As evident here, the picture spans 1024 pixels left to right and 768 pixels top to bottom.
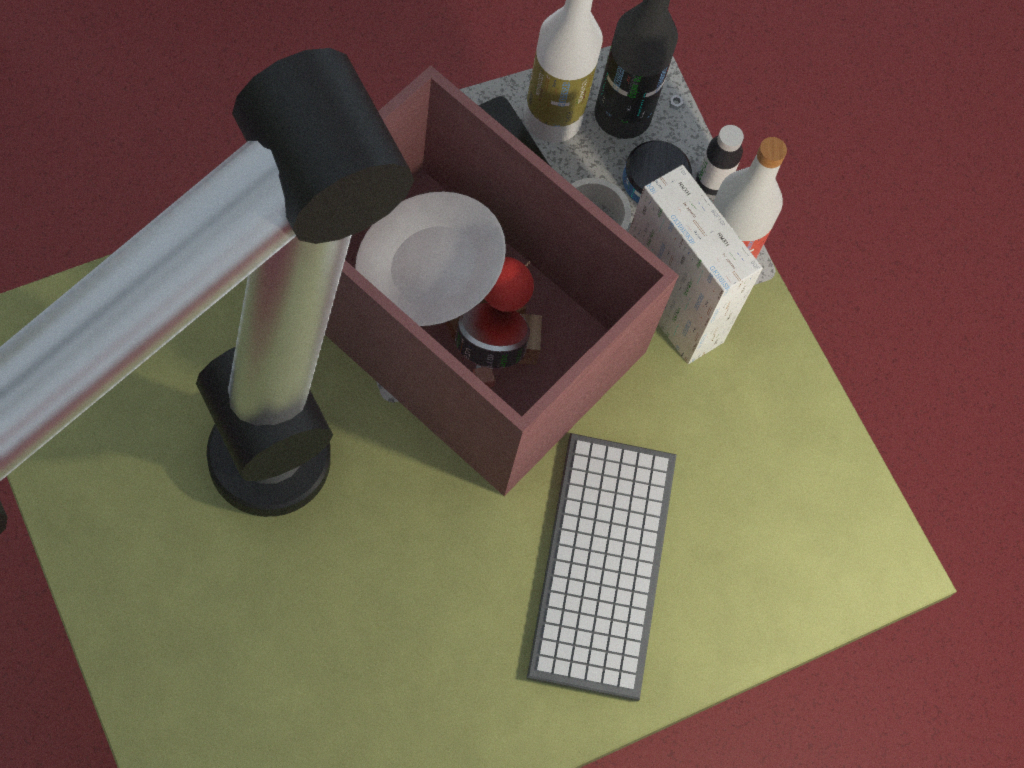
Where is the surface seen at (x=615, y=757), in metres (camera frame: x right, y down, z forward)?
(0.156, 0.562, 2.602)

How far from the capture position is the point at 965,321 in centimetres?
293.4

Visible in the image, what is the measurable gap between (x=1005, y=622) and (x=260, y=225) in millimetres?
1747

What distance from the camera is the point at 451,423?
78.40 inches

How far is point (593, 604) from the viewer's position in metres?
1.987

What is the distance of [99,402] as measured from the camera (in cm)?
203.9

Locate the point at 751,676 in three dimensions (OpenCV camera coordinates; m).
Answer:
(0.276, 0.337, 1.990)

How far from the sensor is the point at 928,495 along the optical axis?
2.808 m

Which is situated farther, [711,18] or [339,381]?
[711,18]

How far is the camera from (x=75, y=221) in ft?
9.341

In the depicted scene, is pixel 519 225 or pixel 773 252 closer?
pixel 519 225

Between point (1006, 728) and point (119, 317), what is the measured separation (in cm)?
178.3

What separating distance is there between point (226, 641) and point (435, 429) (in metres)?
0.346

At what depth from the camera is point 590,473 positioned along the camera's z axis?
2046mm

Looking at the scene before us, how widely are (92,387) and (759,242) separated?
36.21 inches

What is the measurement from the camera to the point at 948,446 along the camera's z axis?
2.844 meters
